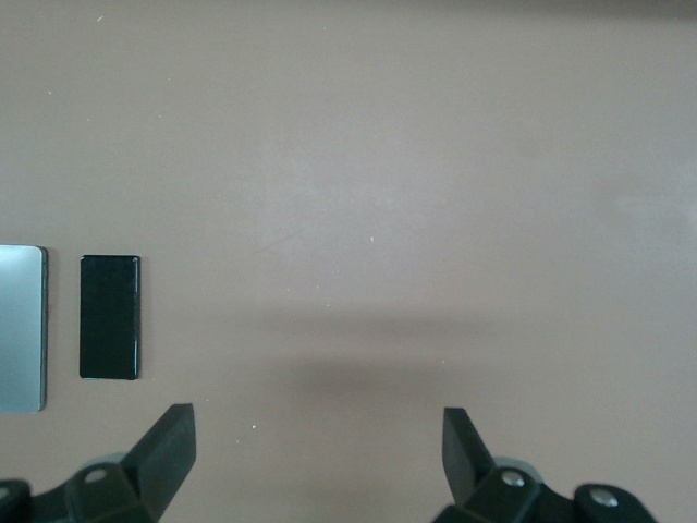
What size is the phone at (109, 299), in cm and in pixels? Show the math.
Actual span ≈ 15.6 cm
Edge pixels: (109, 255), (109, 378)
Span in the image = 378 − 255 = 123 px
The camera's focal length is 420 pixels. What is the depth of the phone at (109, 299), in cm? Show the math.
Depth = focal length × actual span ÷ span in the image = 420 × 15.6 ÷ 123 = 53.3 cm
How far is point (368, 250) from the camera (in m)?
0.531
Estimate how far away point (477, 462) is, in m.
0.114
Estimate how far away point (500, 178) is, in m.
0.528
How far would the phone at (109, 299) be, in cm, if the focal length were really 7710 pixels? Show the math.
Depth = focal length × actual span ÷ span in the image = 7710 × 15.6 ÷ 123 = 977.9 cm
